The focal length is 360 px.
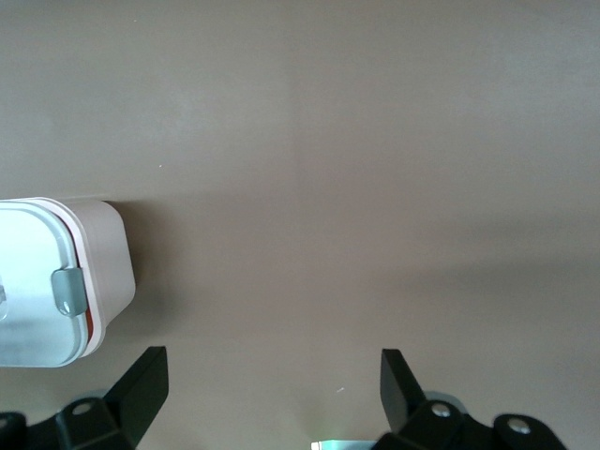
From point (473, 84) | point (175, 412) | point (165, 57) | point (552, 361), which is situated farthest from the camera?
point (175, 412)

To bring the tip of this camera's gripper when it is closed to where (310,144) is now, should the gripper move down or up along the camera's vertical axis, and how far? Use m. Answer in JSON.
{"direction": "up", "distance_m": 0.186}

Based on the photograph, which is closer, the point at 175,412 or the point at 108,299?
the point at 108,299

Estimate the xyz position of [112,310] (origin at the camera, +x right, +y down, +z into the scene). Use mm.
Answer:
(-287, 128, 547)

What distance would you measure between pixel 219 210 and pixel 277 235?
103mm

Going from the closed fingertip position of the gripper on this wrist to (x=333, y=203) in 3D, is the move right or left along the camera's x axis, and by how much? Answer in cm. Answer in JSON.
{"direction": "right", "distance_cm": 6.0}

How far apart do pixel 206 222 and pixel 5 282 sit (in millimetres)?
280

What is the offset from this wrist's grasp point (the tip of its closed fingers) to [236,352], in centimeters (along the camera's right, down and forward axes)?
(-10.7, 16.6, 48.6)

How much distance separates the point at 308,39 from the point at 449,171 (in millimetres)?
286

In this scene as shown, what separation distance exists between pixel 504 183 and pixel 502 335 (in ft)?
0.822

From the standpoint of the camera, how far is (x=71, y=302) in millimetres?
475

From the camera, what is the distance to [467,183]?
1.801 ft

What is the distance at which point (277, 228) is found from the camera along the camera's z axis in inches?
23.37

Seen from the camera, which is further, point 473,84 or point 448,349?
point 448,349

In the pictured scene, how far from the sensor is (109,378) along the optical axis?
2.260 ft

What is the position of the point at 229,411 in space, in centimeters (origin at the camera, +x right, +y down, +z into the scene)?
(-13.7, 34.7, 67.8)

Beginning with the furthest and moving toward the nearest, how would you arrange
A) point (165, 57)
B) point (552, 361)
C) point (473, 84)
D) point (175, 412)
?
point (175, 412) > point (552, 361) > point (165, 57) > point (473, 84)

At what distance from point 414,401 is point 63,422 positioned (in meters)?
0.103

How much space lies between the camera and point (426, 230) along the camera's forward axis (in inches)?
22.45

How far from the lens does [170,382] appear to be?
2.219ft

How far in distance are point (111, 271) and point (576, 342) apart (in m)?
0.745

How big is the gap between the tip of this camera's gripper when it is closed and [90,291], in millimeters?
425

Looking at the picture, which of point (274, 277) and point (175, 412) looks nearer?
point (274, 277)

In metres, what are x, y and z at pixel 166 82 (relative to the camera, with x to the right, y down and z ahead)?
(-0.212, -0.224, 0.563)

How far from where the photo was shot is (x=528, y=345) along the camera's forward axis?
59.2cm

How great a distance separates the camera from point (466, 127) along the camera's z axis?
1.747 ft

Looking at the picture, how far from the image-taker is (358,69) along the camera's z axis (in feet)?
1.742
